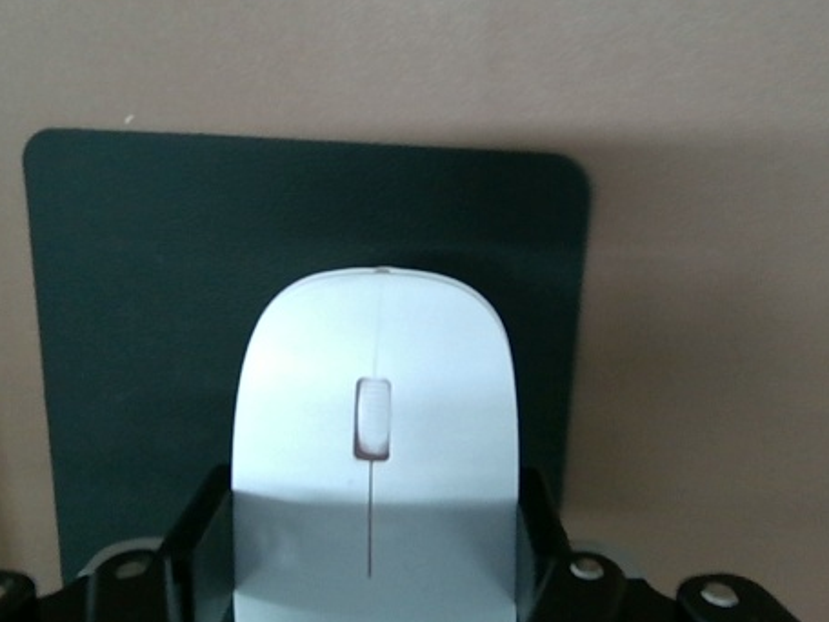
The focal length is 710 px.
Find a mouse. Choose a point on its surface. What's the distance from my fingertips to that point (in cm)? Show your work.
Where the fingertips would meet: at (375, 501), depth: about 16.4 cm
Mouse: at (375, 431), depth: about 13.7 cm
Forward = object depth - fingertip depth = 13.7 - 16.4 = -2.7 cm
Right of the fingertips: about 0.2 cm
Down from the fingertips: about -2.4 cm
Distance = sqrt(forward^2 + right^2 + down^2) = sqrt((-2.7)^2 + 0.2^2 + (-2.4)^2) = 3.6 cm
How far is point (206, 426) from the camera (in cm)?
21.7
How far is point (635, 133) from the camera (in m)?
0.184
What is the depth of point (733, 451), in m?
0.200
